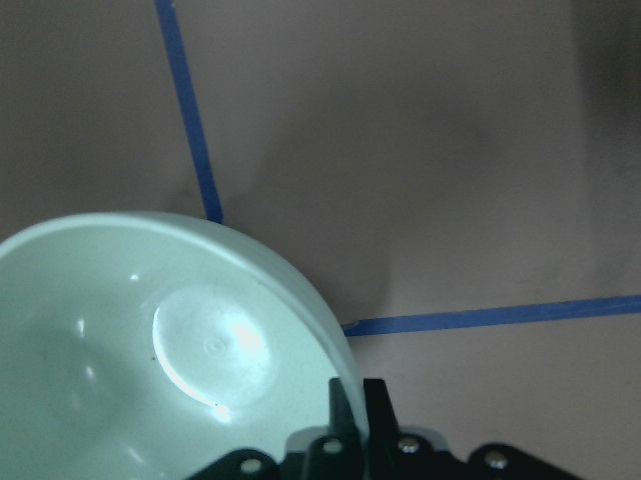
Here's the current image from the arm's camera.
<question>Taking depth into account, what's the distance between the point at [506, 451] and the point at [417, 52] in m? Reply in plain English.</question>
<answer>The vector from the point at [506, 451] to the point at [417, 52] has a length of 0.176 m.</answer>
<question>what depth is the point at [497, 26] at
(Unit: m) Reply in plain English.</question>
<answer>As far as I can tell, the point at [497, 26] is 0.209 m from the camera.</answer>
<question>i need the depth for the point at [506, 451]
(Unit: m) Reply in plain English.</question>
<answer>As far as I can tell, the point at [506, 451] is 0.107 m from the camera.</answer>
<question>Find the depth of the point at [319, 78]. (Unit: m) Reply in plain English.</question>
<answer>Looking through the camera, the point at [319, 78] is about 0.228 m away.</answer>
